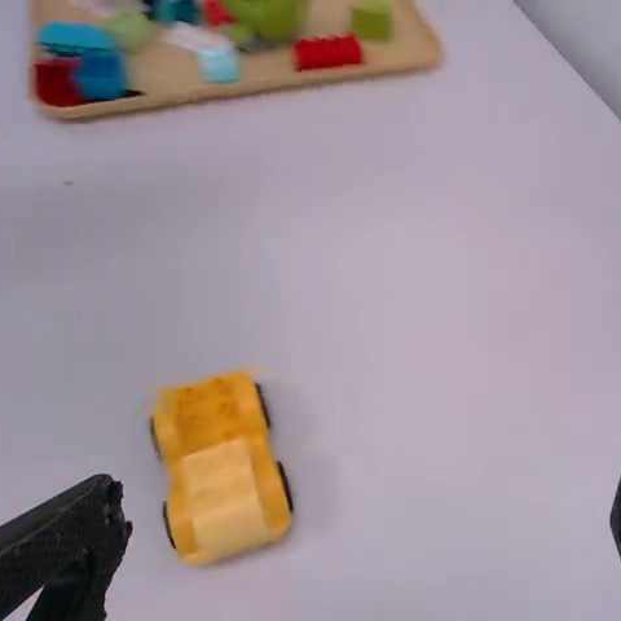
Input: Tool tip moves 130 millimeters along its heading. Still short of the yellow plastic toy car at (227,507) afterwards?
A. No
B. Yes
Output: A. No
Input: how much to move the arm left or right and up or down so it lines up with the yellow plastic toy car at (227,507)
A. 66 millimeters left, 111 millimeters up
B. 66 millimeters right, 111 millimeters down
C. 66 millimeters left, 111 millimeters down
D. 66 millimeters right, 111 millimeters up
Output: C. 66 millimeters left, 111 millimeters down
